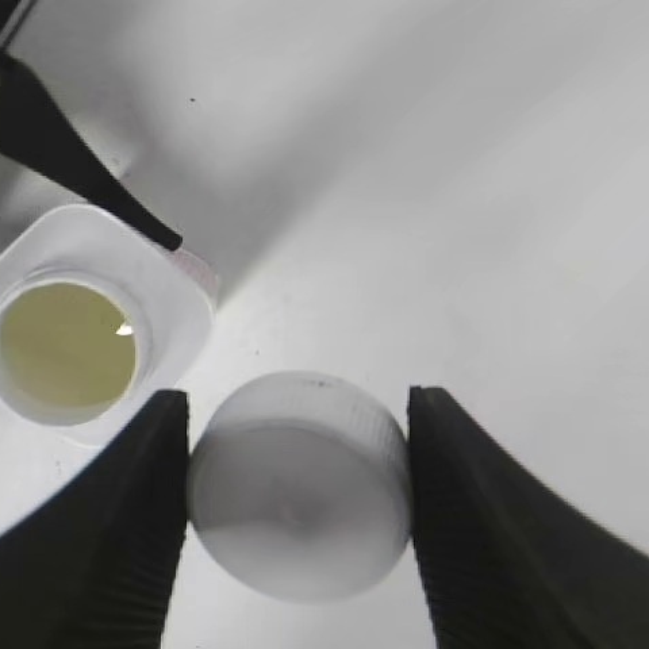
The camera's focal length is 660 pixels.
Tell me if the round white screw cap is wider than 6 cm.
no
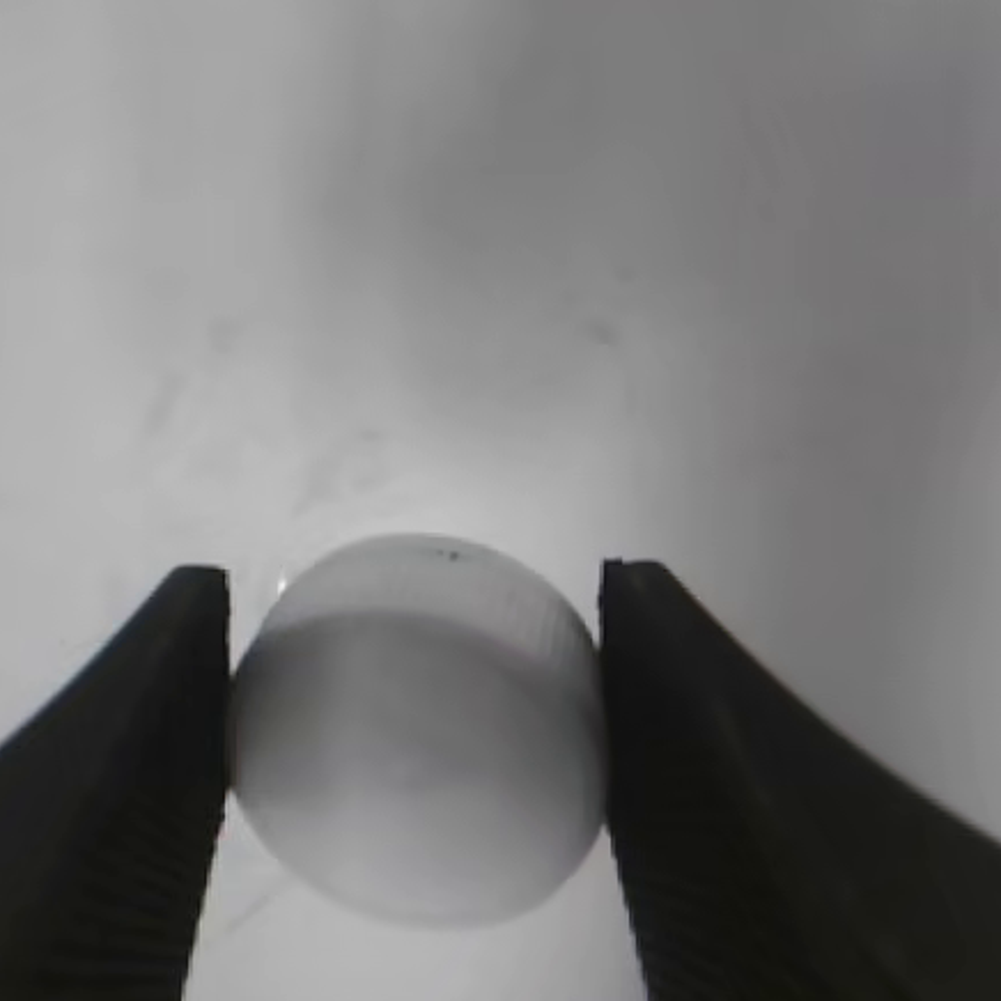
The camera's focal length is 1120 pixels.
Tell me if the cap is wider than 7 cm.
no
